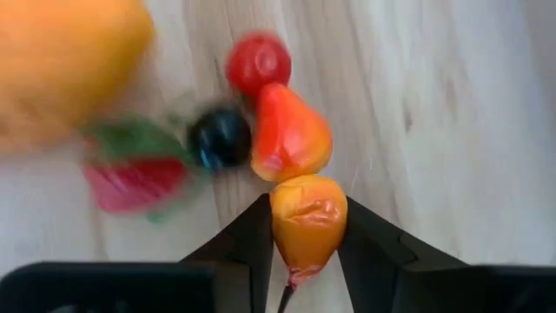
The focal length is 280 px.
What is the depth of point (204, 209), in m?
0.12
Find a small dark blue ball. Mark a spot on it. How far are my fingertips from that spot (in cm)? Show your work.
Where the fingertips would meet: at (306, 205), depth ≈ 10.9 cm
Small dark blue ball: at (219, 142), depth ≈ 10.1 cm
Forward = object depth - fingertip depth = 10.1 - 10.9 = -0.8 cm
Right of the fingertips ≈ -3.2 cm
Down from the fingertips ≈ -2.4 cm
Straight-line distance = √(forward² + right² + down²) = √((-0.8)² + (-3.2)² + (-2.4)²) = 4.1 cm
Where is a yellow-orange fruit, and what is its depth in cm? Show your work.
Pixel: (307, 198)
Opposite edges: (296, 178), (325, 262)
Apparent size = √((325 - 296)² + (262 - 178)²) = 89 px
Actual size ≈ 2.7 cm
Depth = focal length · actual size / apparent size = 280 · 2.7 / 89 = 8.5 cm
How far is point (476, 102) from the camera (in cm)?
14.1
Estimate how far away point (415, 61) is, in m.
0.14
